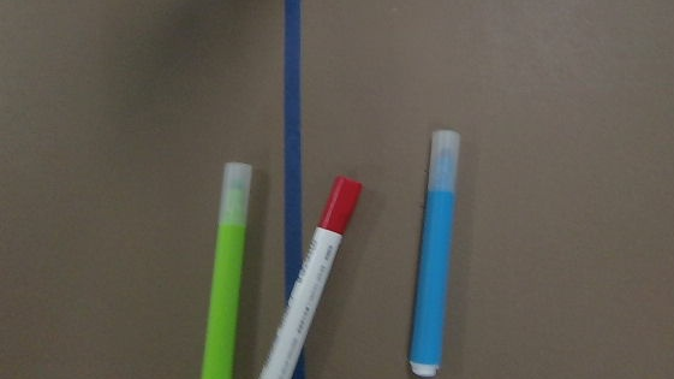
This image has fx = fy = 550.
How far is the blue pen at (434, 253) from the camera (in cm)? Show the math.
Real size ≈ 13.4 cm
Opposite edges: (424, 375), (446, 130)
Size in the image = √((446 − 424)² + (375 − 130)²) = 246 px
Distance from the camera = focal length × real size / size in the image = 550 × 13.4 / 246 = 30.0 cm
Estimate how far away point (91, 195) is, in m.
0.33
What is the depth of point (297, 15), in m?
0.35
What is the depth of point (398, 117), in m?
0.33
